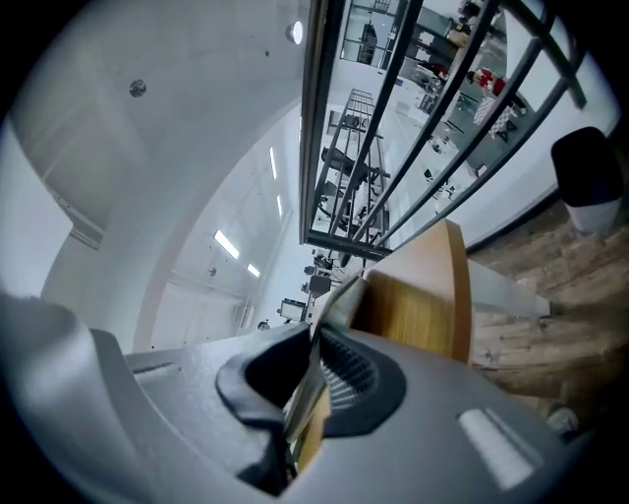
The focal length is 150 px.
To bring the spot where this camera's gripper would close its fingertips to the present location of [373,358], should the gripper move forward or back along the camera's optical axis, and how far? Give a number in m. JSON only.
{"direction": "back", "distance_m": 0.047}

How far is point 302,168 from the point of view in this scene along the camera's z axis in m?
0.601

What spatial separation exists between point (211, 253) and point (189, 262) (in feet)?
2.431

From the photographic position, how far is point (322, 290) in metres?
2.734

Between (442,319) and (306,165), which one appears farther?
(306,165)

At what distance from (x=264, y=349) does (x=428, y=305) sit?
0.453 feet

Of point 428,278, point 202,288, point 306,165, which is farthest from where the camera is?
point 202,288

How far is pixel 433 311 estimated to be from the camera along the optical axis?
105 millimetres

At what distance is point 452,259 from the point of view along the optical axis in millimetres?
103

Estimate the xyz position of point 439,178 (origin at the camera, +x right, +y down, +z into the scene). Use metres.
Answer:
(0.487, -0.291, 0.446)

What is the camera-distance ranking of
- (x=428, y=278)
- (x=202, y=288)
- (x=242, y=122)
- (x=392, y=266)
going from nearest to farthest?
1. (x=428, y=278)
2. (x=392, y=266)
3. (x=242, y=122)
4. (x=202, y=288)

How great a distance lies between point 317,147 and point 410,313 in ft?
1.982

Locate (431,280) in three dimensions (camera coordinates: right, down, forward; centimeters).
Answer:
(11.0, 2.6, 11.9)

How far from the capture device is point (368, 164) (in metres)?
1.888

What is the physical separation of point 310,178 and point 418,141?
465 mm

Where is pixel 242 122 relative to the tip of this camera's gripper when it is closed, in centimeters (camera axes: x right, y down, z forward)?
(-108.5, -199.0, 154.6)

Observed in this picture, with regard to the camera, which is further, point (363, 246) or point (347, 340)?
point (363, 246)

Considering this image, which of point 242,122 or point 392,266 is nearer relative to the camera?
point 392,266

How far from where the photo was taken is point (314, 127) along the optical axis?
42.9cm

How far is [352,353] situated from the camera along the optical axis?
0.234ft

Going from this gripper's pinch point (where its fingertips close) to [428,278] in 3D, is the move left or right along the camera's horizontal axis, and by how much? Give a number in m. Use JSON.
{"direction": "right", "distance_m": 0.117}

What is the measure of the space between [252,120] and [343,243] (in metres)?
2.470

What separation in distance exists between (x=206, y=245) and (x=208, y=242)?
0.089 metres

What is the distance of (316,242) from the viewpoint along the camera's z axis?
1261 mm

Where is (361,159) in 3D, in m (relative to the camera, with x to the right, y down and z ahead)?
(0.179, -0.365, 0.516)

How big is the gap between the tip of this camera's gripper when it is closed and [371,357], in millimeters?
57

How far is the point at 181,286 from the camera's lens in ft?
8.127
